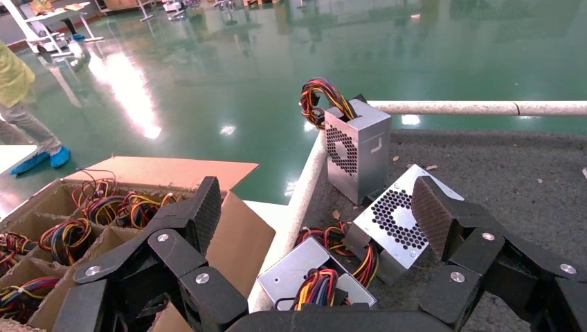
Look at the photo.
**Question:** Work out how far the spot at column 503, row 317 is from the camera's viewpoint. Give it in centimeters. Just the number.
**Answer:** 35.3

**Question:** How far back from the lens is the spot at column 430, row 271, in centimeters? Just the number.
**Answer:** 41.2

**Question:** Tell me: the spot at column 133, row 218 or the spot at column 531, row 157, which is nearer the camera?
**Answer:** spot at column 133, row 218

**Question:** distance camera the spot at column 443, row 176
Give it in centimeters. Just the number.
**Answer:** 55.9

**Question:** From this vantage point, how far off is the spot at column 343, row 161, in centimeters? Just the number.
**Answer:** 51.0

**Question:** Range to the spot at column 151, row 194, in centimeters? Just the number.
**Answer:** 54.7

